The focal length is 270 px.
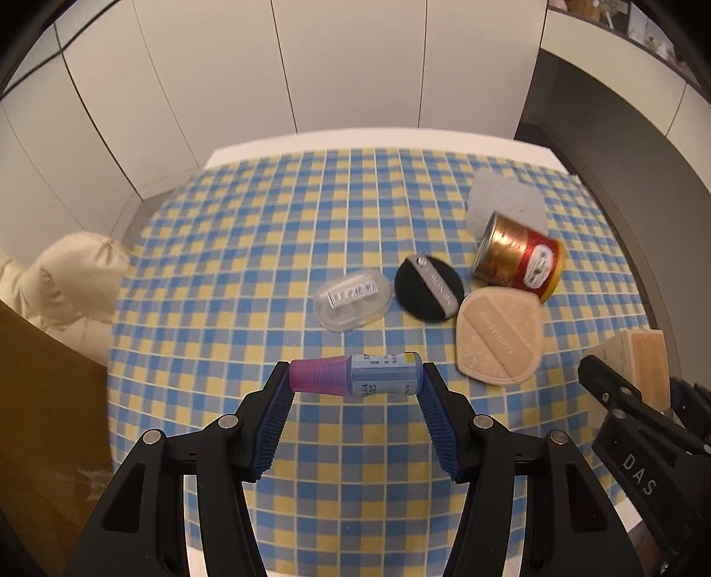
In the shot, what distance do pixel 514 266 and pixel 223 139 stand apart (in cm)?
110.4

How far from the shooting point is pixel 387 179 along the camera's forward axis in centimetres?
26.6

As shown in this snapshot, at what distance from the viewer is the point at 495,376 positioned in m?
0.151

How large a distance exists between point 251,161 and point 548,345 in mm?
378

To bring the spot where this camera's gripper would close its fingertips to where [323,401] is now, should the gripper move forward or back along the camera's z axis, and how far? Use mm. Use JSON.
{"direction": "forward", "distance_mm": 42}

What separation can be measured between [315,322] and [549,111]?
1919mm

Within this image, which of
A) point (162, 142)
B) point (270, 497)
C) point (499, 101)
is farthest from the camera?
point (162, 142)

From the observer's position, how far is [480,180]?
8.96 inches

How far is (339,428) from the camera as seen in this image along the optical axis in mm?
164

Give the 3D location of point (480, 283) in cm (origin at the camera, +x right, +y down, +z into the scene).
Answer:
(10.2, -1.5, 20.5)

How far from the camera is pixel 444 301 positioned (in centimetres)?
18.4

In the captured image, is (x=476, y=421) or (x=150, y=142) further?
(x=150, y=142)

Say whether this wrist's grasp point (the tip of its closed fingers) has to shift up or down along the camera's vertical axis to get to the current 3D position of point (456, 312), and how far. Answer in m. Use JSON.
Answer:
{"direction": "up", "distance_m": 0.027}

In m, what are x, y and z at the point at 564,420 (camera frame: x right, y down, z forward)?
(0.162, 0.091, 0.150)

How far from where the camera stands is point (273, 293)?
211 millimetres

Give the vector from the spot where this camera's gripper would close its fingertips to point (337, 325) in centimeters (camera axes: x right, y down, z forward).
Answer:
(-1.2, -1.8, 6.0)

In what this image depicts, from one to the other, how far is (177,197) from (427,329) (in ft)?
1.074

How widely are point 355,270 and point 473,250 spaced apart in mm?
106

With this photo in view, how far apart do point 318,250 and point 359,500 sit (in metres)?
0.194

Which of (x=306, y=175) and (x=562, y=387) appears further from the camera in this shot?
(x=306, y=175)

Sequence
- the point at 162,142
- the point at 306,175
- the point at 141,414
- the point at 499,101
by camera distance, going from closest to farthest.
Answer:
1. the point at 141,414
2. the point at 306,175
3. the point at 499,101
4. the point at 162,142

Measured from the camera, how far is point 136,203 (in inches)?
38.73

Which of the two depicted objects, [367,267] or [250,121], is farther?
[250,121]

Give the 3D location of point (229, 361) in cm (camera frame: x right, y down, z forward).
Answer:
(-9.3, 4.4, 18.7)

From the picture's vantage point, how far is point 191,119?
0.726m

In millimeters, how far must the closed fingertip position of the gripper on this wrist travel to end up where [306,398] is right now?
61

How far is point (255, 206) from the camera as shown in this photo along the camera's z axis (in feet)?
0.848
